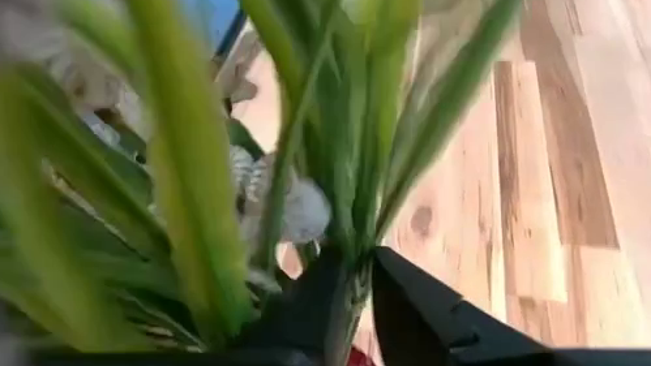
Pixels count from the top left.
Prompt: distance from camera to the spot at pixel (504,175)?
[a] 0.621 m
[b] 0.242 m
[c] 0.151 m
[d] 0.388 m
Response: d

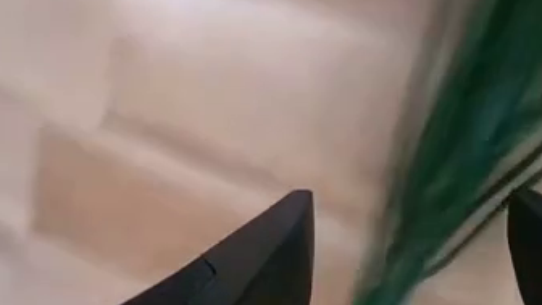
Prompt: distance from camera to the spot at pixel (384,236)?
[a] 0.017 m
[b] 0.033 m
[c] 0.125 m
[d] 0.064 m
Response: c

